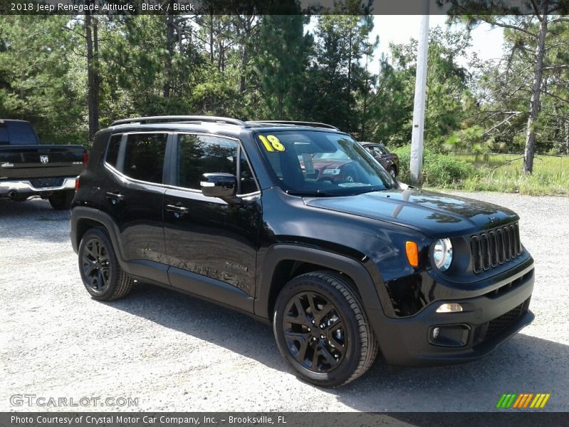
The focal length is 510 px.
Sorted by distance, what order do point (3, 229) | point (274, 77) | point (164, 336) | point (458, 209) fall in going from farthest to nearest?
point (274, 77) → point (3, 229) → point (164, 336) → point (458, 209)

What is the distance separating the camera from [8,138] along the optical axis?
11449 mm

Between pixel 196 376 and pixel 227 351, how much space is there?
0.48 metres

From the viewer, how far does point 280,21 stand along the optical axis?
26.9m

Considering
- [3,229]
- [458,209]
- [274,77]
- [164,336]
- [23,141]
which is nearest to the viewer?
[458,209]

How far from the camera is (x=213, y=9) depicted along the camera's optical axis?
2999 centimetres

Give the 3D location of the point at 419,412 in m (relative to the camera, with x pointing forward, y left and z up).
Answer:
(3.25, -0.86, -1.26)

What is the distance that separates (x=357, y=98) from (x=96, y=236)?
2769 centimetres

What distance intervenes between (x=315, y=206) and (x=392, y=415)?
1452 mm

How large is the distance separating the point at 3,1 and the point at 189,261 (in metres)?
21.4

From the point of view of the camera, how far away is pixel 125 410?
10.6 ft

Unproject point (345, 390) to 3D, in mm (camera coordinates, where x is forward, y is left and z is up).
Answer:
(3505, -420, -1212)

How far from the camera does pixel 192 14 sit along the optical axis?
28058 mm

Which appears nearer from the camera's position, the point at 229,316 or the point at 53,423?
the point at 53,423

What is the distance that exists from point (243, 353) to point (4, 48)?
2455 centimetres

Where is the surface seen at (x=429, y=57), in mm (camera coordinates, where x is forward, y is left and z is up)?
(39108, -11081, 11955)

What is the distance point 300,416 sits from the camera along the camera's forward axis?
10.4 ft

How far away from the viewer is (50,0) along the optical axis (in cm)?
2202

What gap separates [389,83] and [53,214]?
2329cm

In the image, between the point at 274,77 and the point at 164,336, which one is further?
the point at 274,77

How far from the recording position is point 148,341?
14.2ft

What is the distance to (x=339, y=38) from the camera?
31.0 metres
